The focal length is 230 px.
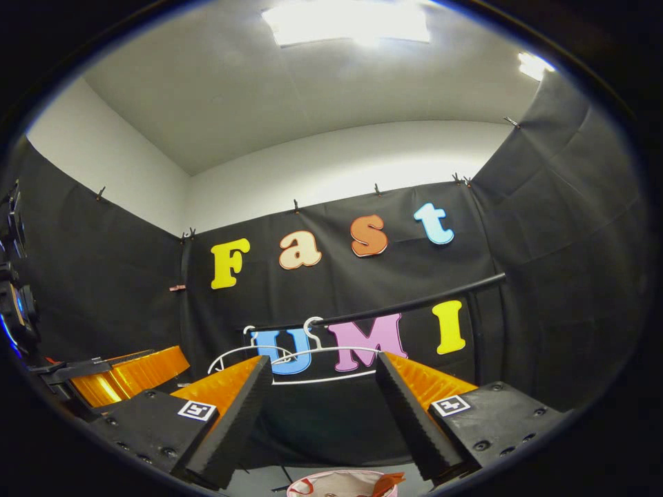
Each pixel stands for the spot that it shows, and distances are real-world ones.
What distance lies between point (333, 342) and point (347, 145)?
6.093 ft

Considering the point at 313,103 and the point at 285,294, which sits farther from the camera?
the point at 313,103

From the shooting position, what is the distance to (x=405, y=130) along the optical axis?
1913 mm

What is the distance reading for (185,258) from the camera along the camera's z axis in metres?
1.164

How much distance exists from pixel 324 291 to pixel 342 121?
194.1cm

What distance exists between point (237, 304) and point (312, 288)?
417mm

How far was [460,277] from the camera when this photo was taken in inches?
38.78

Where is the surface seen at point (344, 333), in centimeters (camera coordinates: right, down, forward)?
(6.8, 45.2, 97.1)

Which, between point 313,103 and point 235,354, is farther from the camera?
point 313,103

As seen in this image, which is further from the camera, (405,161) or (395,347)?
(405,161)

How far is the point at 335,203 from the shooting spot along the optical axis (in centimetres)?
127.0

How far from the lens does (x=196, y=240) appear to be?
1227mm

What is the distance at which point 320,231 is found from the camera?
1.205 metres

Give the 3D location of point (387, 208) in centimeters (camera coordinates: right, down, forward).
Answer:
(31.9, -26.1, 121.3)

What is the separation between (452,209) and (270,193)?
138.5cm

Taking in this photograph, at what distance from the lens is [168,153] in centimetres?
166.2

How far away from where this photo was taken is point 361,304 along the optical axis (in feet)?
3.329

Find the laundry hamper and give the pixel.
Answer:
(342,483)
